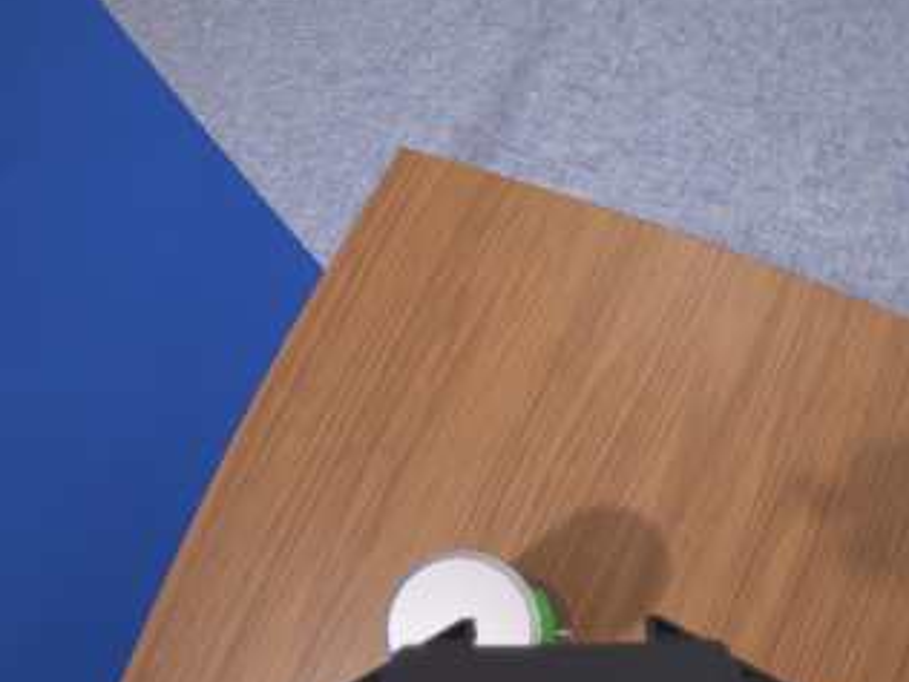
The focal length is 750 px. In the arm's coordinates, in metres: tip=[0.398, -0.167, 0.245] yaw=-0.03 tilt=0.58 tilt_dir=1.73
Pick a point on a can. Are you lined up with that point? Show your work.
Can: at (476, 597)
Where the gripper would land: (617, 630)
Gap right in the picture ≈ -0.049 m
Gap up in the picture ≈ 0.014 m
Picture right, in the arm's axes = (cos(yaw), sin(yaw)) = (cos(-0.03), sin(-0.03)) = (1.000, -0.030)
Picture up, in the arm's axes = (-sin(yaw), cos(yaw)) = (0.030, 1.000)
Move = gap right × picture right + gap up × picture up = -0.049 × (1.000, -0.030) + 0.014 × (0.030, 1.000) = (-0.049, 0.015) m
Target = tip + move = (0.398, -0.167) + (-0.049, 0.015) = (0.349, -0.152) m
Length of the move = √((-0.049)² + 0.015²) = 0.051 m
Lined up (within 0.02 m)? 0.051 ≥ 0.02, so no
